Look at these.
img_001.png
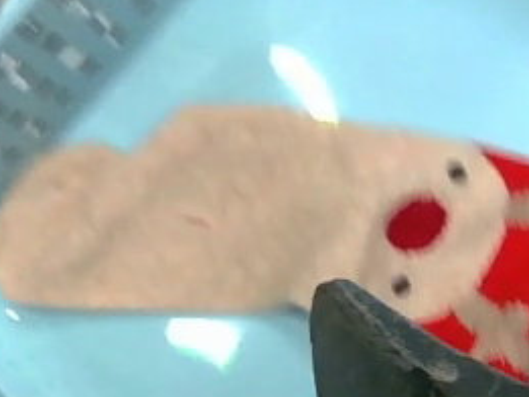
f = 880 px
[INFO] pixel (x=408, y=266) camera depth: 0.30 meters
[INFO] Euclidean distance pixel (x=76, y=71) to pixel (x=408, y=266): 0.13 meters
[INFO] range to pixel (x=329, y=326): 0.14 meters
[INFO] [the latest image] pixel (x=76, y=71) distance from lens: 0.31 meters
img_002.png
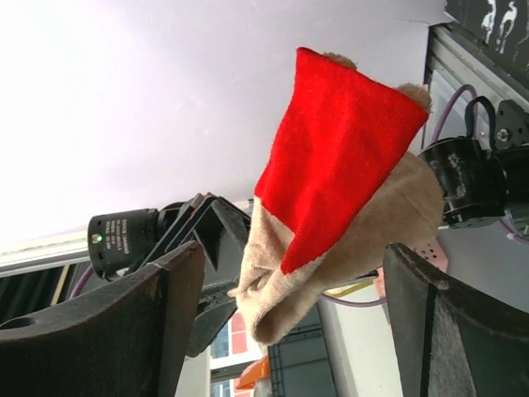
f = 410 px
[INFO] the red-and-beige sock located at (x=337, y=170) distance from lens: 0.14 meters
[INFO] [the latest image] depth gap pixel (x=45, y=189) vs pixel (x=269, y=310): 0.56 meters
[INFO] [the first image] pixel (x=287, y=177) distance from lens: 0.31 meters
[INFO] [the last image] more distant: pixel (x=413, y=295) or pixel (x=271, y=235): pixel (x=271, y=235)
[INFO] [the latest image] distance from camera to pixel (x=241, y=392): 2.51 meters
